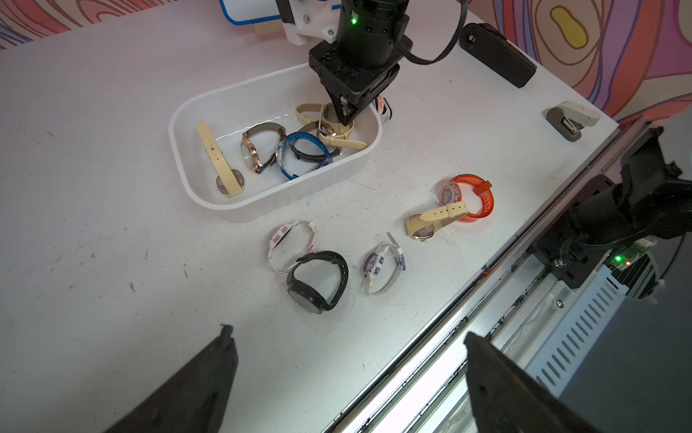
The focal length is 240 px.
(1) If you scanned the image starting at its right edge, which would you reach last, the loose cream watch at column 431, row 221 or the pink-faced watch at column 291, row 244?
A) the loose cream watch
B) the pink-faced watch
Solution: B) the pink-faced watch
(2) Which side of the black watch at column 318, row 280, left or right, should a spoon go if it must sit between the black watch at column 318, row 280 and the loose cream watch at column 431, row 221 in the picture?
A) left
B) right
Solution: B) right
